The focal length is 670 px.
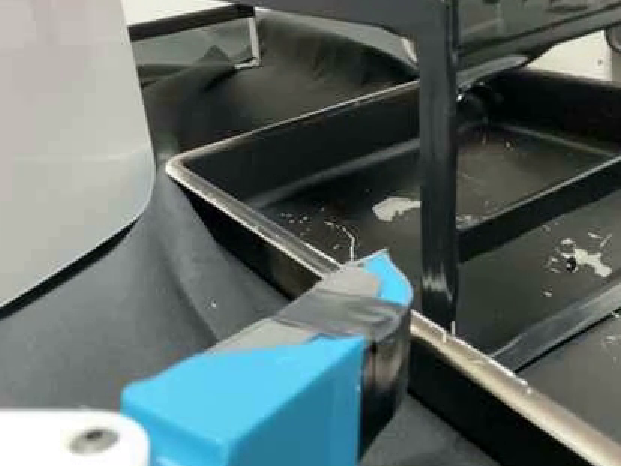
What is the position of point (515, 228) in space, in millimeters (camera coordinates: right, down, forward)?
(74, -2, 247)

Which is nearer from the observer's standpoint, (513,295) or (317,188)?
(513,295)

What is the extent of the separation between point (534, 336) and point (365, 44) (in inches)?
16.90

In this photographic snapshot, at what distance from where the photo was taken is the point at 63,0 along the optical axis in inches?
12.61

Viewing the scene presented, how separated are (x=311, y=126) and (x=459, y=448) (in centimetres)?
24.1

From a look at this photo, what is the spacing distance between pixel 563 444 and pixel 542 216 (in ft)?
0.308

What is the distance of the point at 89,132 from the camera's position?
1.146 ft

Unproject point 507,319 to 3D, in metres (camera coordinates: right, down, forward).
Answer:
(0.086, 0.038, 0.297)

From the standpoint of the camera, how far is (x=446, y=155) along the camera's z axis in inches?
8.11

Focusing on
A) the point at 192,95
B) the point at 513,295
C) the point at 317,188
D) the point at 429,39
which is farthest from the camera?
the point at 192,95

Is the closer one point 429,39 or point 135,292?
point 429,39

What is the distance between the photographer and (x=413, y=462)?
23.2 centimetres

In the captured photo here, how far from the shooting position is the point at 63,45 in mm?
325

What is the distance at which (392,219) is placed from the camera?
1.265 feet

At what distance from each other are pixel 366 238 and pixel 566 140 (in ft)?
0.595

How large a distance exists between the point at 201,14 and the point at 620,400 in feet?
1.976

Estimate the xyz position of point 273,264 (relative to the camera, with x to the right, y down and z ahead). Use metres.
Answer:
(-0.017, 0.015, 0.313)

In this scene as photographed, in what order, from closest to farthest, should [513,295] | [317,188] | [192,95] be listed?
[513,295], [317,188], [192,95]

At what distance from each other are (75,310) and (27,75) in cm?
11.5

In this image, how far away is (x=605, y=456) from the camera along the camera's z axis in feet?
0.587

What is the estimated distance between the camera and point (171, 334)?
301mm

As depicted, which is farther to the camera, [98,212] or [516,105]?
[516,105]

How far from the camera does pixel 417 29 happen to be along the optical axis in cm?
19.6
